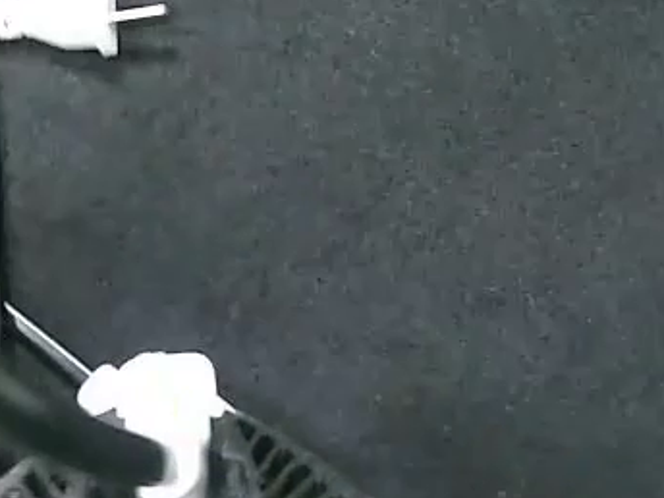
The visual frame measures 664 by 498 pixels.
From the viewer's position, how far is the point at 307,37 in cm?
22.2

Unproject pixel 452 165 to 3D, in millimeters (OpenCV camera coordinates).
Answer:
(29, -20, 216)

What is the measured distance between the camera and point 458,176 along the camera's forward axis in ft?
0.707

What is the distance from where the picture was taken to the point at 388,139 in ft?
0.711

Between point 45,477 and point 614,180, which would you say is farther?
point 614,180

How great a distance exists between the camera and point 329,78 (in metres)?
0.220

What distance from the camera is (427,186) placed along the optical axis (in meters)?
0.215

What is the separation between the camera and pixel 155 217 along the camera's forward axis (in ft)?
0.685

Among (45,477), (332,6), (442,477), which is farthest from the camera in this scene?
(332,6)

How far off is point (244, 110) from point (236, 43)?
0.059 feet

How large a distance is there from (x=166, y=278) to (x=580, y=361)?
0.317 ft

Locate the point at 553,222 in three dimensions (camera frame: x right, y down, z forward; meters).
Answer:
(0.051, -0.006, 0.214)

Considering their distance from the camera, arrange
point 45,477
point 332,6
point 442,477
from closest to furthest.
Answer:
point 45,477
point 442,477
point 332,6

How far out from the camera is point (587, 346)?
208mm

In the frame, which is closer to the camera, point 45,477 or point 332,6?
point 45,477

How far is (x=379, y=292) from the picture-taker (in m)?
0.208

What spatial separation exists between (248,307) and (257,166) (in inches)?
1.37

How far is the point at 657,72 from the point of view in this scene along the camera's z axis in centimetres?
22.4

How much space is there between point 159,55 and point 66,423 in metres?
0.142

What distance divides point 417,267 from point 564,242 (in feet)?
0.113

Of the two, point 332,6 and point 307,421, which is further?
point 332,6

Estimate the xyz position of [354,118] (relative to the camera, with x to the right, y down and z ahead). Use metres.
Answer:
(0.005, -0.032, 0.217)

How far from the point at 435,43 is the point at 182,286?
0.087m
